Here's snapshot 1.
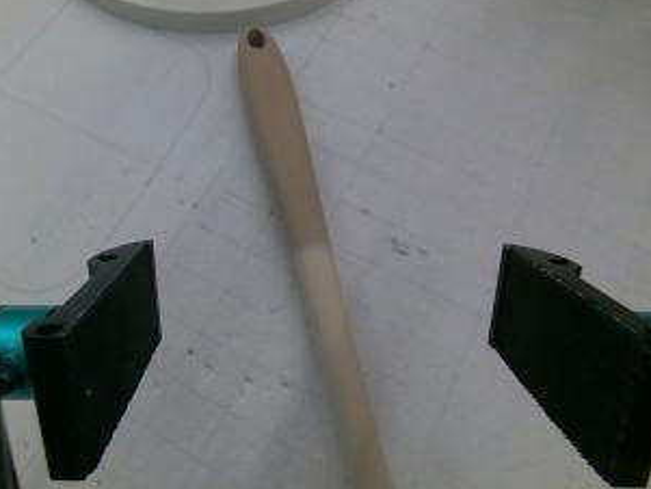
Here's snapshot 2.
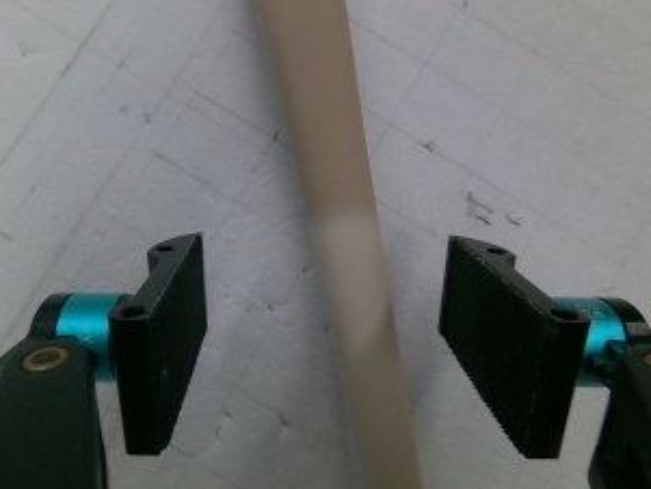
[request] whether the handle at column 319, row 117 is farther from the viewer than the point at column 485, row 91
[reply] no
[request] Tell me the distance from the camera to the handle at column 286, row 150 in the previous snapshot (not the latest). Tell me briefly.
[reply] The depth is 0.195 m.
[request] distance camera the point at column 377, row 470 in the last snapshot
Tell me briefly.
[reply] Roughly 0.106 m from the viewpoint.
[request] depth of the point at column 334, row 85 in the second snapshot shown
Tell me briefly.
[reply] Roughly 0.108 m.
